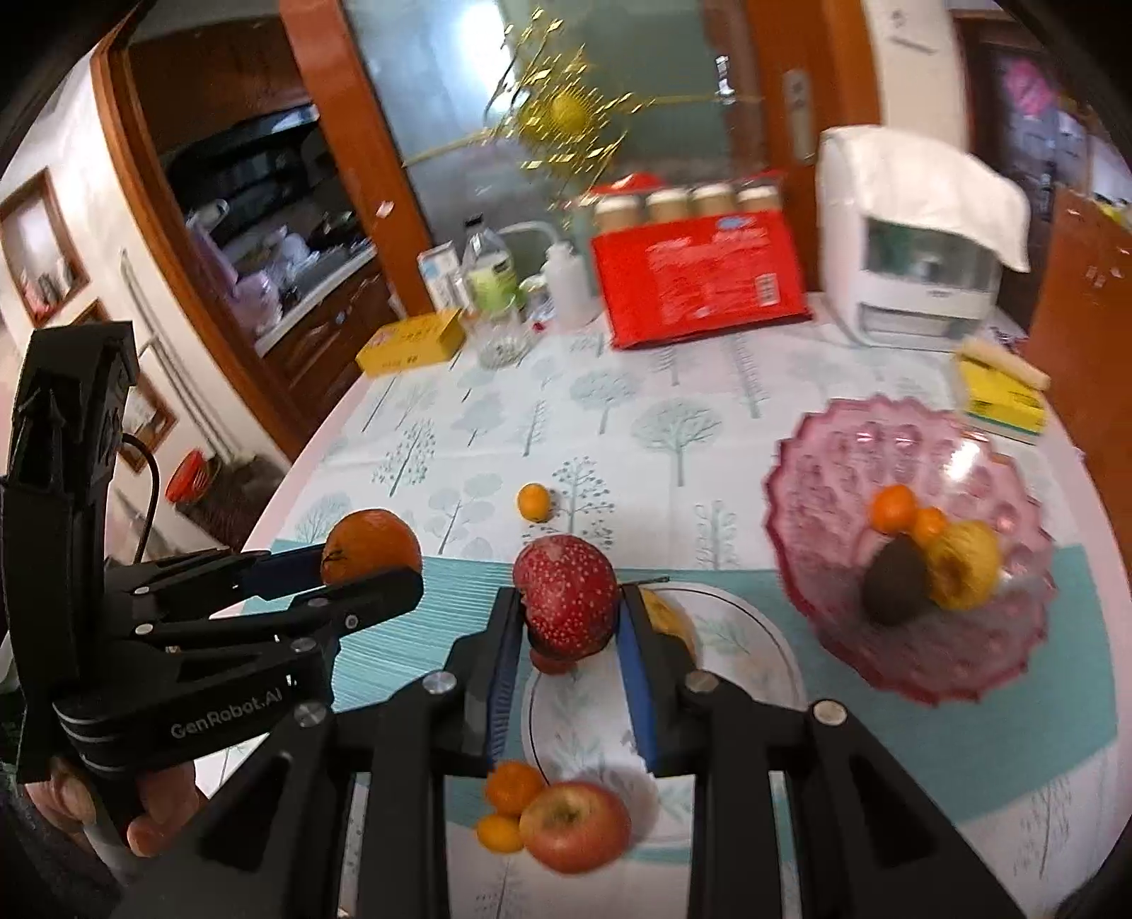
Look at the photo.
Q1. How wide is the red speckled fruit near (567, 582), so I know how far to open the claw?
A1. 2.4 cm

Q2. please estimate depth for the red apple near (575, 828)
A2. 18.7 cm

Q3. For the pink scalloped fruit bowl and the red speckled fruit near (567, 582), whose distance to the camera is larger?
A3. the pink scalloped fruit bowl

